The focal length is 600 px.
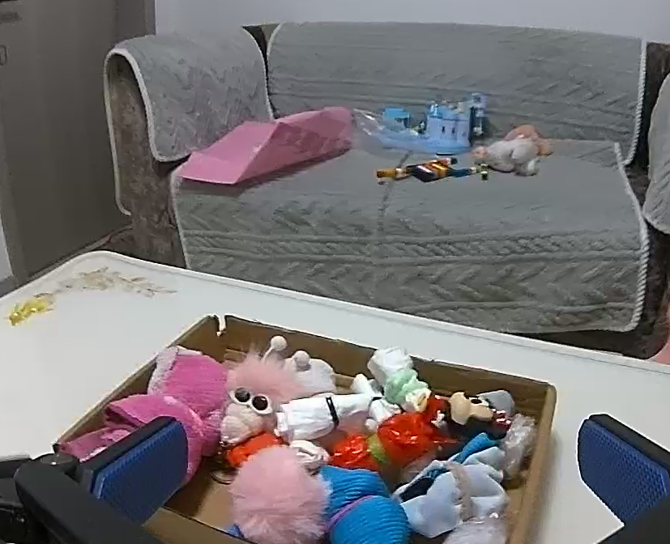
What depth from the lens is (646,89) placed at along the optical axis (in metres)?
1.387

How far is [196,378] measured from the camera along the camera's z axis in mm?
425

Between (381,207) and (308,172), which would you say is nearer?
(381,207)

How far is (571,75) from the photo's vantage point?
147.3 cm

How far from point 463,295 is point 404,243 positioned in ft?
0.539

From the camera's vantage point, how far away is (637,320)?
109.6 centimetres

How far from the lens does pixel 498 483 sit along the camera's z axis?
364 mm

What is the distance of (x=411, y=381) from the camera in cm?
45.8

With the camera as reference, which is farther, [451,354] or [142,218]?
[142,218]

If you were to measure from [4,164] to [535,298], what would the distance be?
4.882 ft

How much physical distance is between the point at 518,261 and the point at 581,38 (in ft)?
2.477

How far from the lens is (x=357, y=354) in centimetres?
50.2

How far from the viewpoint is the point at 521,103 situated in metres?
1.540

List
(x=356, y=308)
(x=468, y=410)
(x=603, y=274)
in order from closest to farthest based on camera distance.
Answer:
1. (x=468, y=410)
2. (x=356, y=308)
3. (x=603, y=274)

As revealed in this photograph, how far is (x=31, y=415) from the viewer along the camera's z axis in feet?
1.610

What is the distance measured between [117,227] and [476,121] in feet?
4.616

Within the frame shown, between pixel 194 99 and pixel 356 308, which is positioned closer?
pixel 356 308

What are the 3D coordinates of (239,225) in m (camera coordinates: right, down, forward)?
(-0.226, -0.110, 1.415)

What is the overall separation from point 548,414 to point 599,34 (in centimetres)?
141.4

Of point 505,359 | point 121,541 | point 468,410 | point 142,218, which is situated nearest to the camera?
point 121,541

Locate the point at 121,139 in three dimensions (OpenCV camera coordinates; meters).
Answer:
(-0.576, -0.355, 1.531)

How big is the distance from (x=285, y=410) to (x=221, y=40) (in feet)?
4.951

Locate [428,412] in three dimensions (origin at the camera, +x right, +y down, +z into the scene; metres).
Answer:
(0.060, 0.092, 0.386)
